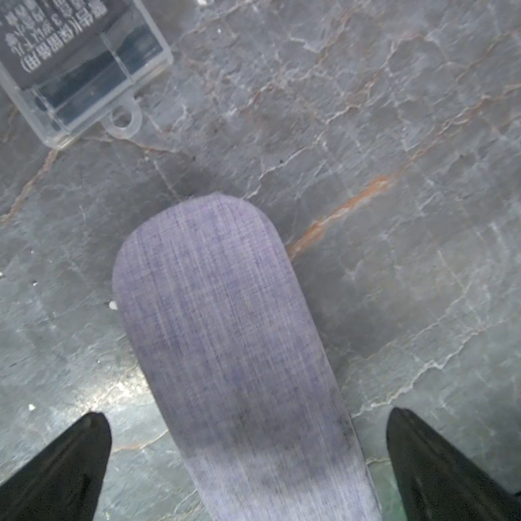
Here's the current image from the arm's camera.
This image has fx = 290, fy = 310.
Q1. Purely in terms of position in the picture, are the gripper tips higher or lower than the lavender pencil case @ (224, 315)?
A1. The gripper tips are lower in the picture.

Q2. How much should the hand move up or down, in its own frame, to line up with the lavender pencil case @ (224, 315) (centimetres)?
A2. The gripper should go 3.2 cm up.

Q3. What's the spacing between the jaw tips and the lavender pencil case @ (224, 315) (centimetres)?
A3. I'd put it at 3.5 cm.

